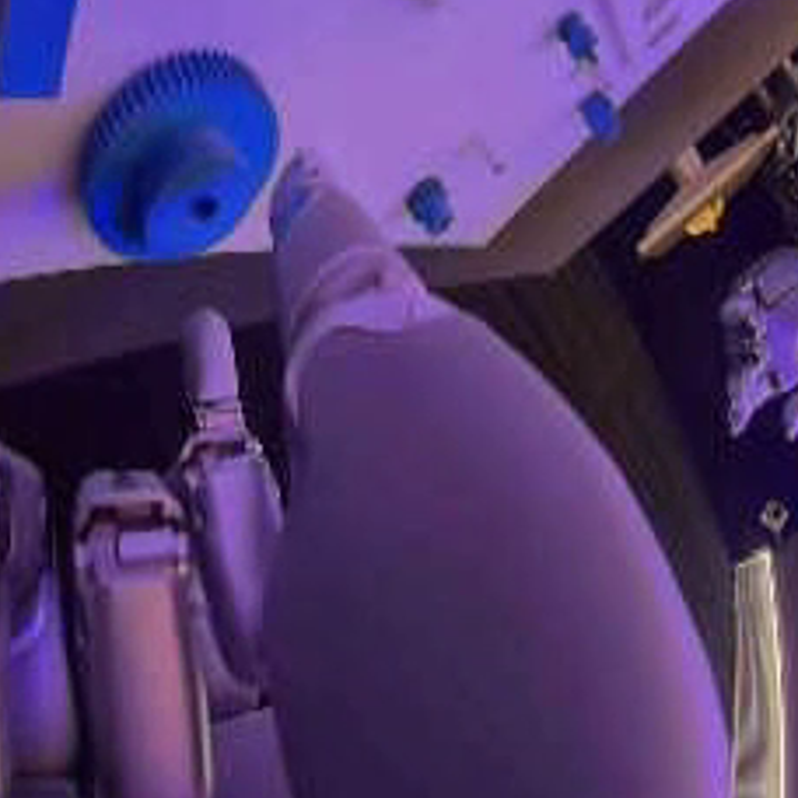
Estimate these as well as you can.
[request] Quick check: width of the blue gear located at (x=187, y=145)? Give it in centimetres. Round it.
[reply] Approximately 6 centimetres.
[request] Compute the depth of the blue gear located at (x=187, y=145) in camera coordinates. Give it in centimetres. Round it.
[reply] Maybe 11 centimetres.
